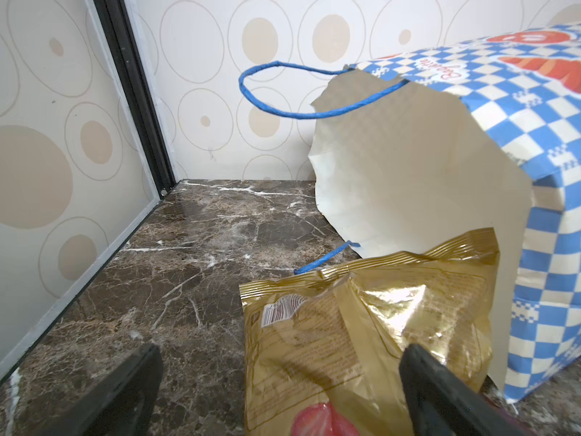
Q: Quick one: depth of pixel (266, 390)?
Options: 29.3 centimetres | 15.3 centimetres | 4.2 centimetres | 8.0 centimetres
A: 15.3 centimetres
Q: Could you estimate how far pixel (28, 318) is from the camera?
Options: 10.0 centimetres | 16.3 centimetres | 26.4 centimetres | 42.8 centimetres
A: 26.4 centimetres
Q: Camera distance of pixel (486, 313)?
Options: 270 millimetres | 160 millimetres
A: 160 millimetres
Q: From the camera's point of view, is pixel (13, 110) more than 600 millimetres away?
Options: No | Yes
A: No
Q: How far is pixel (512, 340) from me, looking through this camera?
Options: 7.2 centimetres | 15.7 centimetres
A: 15.7 centimetres
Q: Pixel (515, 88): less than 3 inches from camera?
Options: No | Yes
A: No
